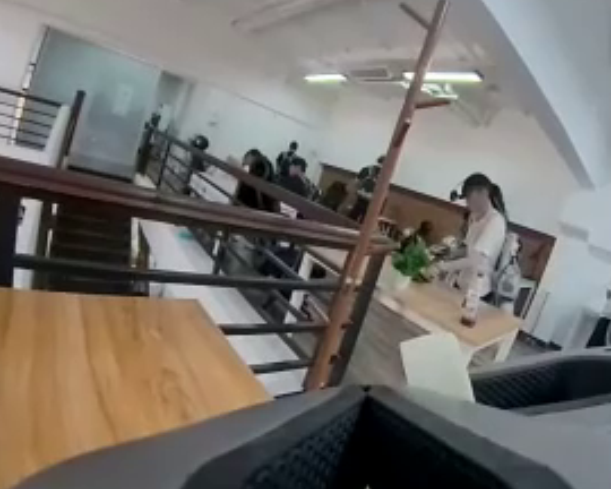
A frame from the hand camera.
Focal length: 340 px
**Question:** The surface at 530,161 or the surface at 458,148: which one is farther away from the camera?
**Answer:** The surface at 458,148, it's more distant.

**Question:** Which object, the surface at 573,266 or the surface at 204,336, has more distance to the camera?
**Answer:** The surface at 573,266 is the more distant one.

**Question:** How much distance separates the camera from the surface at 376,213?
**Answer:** The camera is 79 cm from the surface at 376,213.

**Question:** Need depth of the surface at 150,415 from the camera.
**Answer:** Depth: 49 cm.

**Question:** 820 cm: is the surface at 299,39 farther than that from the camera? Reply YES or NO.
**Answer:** NO

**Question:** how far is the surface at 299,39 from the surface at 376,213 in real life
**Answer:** Best guess: 541 cm.

